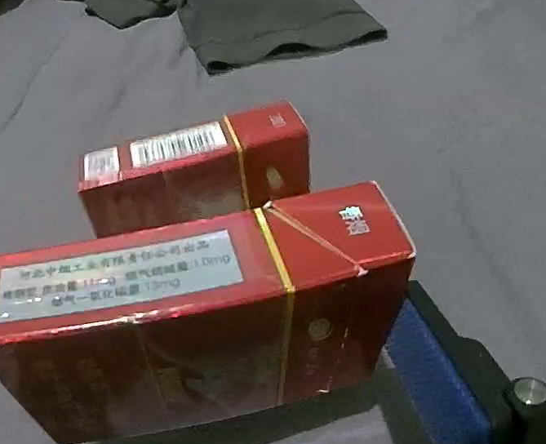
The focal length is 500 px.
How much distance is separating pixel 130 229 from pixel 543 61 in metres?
0.318

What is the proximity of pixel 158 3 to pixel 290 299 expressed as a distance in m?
0.391

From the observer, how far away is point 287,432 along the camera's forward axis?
6.57 inches

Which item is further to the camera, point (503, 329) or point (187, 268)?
point (503, 329)

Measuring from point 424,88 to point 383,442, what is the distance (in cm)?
22.4

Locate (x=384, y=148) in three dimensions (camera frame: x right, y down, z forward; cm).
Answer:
(6.1, -3.8, 26.7)

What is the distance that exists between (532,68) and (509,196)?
0.145 meters

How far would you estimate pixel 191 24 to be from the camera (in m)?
0.380

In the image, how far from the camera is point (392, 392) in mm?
175

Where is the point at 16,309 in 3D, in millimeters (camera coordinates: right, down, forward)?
(-47, 18, 85)

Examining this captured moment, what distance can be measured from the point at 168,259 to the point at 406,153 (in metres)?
0.197

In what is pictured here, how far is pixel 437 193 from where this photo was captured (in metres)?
0.241

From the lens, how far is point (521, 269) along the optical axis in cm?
20.5

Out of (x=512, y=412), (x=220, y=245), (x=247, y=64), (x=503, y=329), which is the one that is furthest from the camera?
(x=247, y=64)

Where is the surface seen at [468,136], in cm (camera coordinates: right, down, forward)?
(11.3, -4.5, 27.0)

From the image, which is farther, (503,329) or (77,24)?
(77,24)

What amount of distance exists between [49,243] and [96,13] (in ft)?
0.917

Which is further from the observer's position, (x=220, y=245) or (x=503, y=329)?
(x=503, y=329)

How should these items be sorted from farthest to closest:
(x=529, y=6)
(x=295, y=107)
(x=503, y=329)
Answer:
(x=529, y=6) > (x=295, y=107) > (x=503, y=329)

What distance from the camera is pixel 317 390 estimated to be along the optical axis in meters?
0.124

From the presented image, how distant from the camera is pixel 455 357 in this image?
88 millimetres

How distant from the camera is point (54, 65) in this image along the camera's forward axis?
0.365 meters

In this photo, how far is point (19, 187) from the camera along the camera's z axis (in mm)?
268
